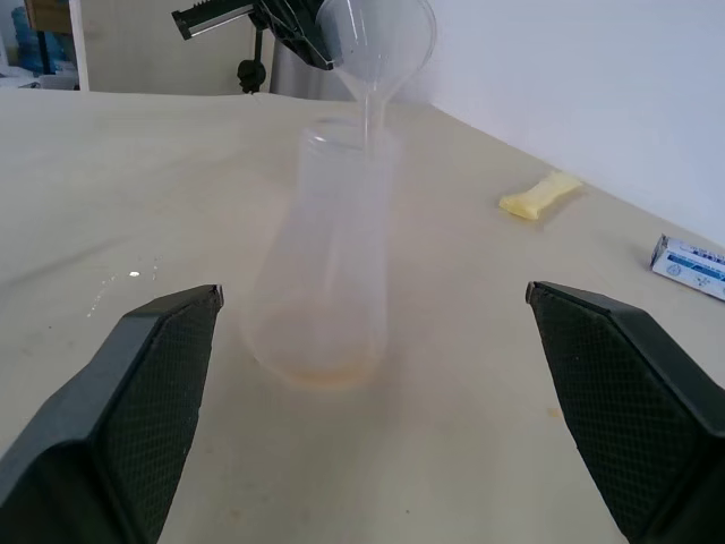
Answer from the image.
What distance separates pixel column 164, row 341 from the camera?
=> 2.8 inches
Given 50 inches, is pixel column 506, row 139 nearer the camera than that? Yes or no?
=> yes
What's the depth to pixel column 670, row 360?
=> 2.6 inches
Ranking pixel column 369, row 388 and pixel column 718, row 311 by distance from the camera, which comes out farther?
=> pixel column 718, row 311
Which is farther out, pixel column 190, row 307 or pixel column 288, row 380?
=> pixel column 288, row 380
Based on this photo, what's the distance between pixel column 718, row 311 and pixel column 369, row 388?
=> 15.2 inches
